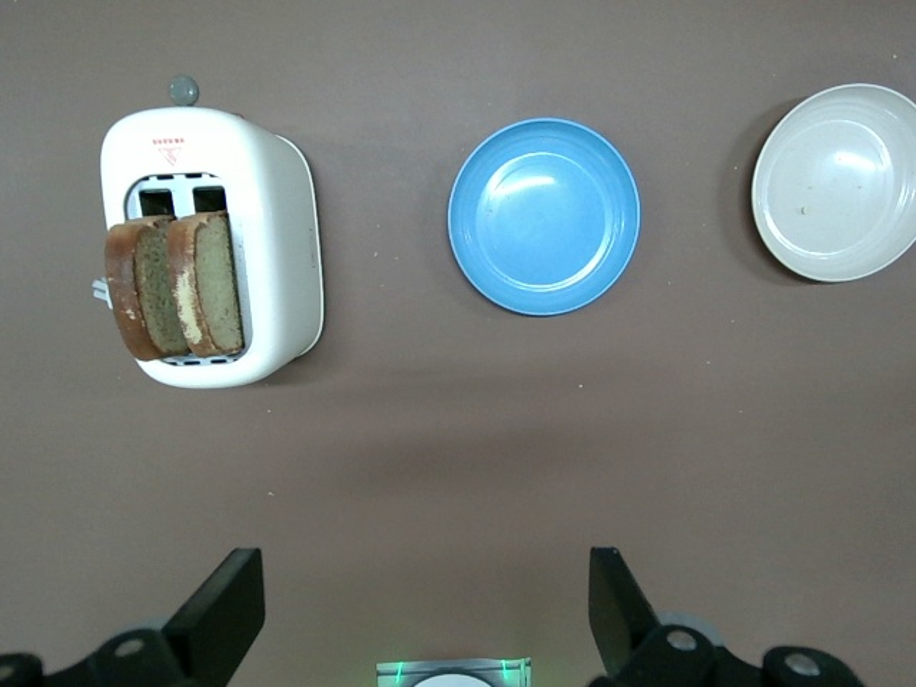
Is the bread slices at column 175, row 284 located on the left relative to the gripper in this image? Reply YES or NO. YES
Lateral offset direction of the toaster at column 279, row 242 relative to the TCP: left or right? My answer: left.
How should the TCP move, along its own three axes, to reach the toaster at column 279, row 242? Move the gripper 14.0 centimeters left, 12.4 centimeters up and 30.0 centimeters forward.
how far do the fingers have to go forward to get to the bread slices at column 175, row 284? Around 21.6 centimeters forward.
